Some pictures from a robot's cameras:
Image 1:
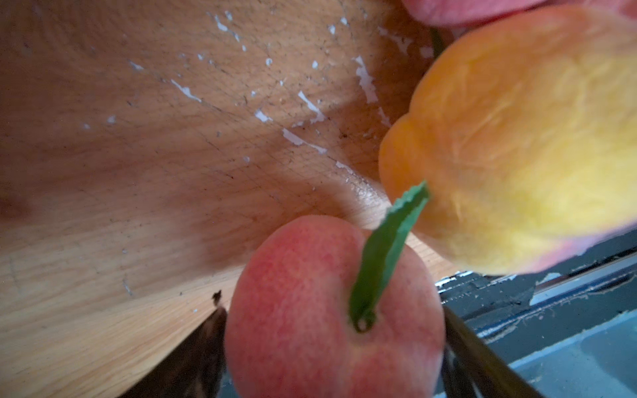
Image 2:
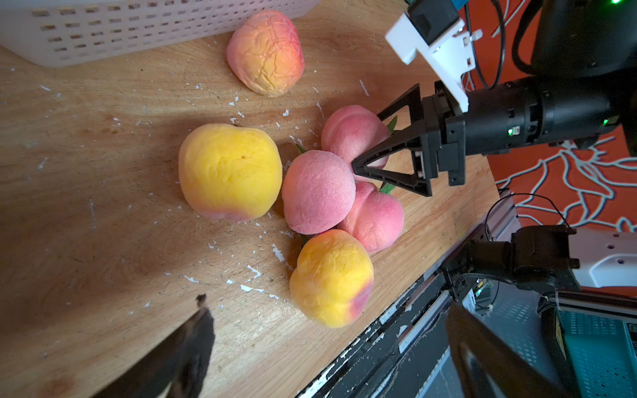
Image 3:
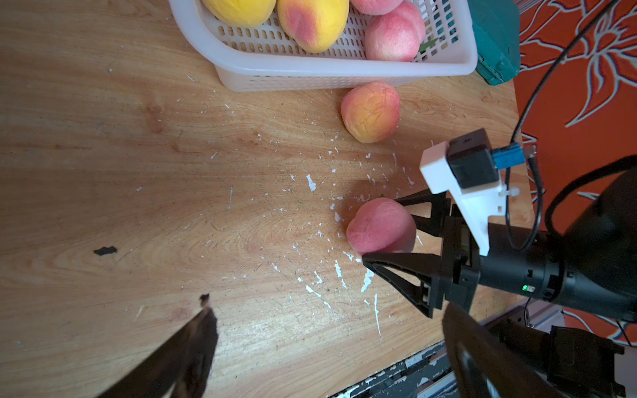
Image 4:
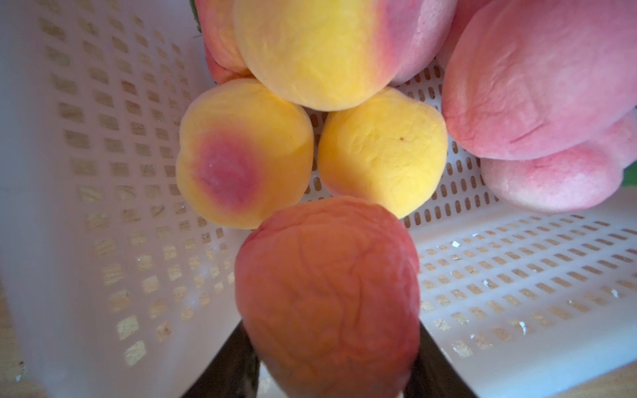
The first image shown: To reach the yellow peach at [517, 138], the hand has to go right.
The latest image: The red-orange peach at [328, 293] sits 37 millimeters from the gripper's fingertips.
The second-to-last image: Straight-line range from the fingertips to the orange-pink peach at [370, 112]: 219 millimeters.
